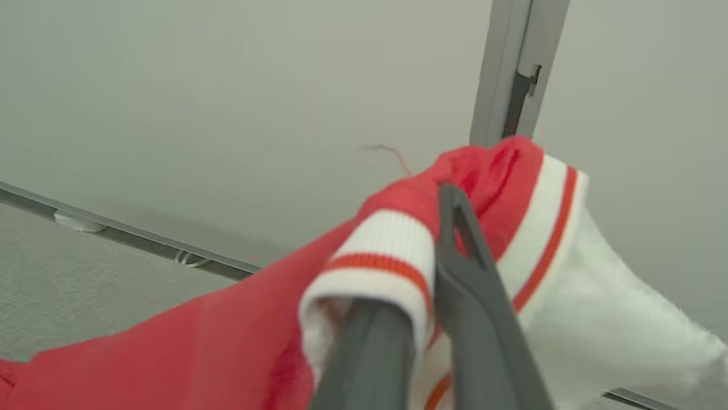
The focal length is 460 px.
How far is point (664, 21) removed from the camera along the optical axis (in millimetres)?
366

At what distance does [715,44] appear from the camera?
35.8 cm

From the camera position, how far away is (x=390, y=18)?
0.465 meters

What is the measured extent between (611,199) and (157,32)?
580 millimetres

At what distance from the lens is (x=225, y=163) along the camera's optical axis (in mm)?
673

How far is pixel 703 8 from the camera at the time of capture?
348mm

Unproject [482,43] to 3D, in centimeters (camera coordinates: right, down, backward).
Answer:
(11.9, -16.3, -44.3)

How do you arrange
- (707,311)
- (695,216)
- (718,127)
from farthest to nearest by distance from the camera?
(707,311) → (695,216) → (718,127)

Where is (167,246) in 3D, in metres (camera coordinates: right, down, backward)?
(-0.325, 0.068, -0.836)

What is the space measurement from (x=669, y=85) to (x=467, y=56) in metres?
0.198

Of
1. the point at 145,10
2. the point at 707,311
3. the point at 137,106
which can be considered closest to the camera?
the point at 707,311

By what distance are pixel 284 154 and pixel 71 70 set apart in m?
0.338

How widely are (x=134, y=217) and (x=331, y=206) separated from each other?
385 mm

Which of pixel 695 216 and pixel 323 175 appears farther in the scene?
pixel 323 175

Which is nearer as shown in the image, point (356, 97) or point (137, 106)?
point (356, 97)

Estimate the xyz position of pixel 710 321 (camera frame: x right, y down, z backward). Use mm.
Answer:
(418, 144, -506)

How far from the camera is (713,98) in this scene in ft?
1.249

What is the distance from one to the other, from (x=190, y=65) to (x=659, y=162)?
0.563m

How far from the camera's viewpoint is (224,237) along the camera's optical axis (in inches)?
30.08

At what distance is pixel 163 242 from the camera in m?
0.835

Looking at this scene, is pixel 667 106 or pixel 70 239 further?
pixel 70 239

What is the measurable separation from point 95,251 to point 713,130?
1.939ft

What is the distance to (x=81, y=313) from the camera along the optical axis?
0.384 m
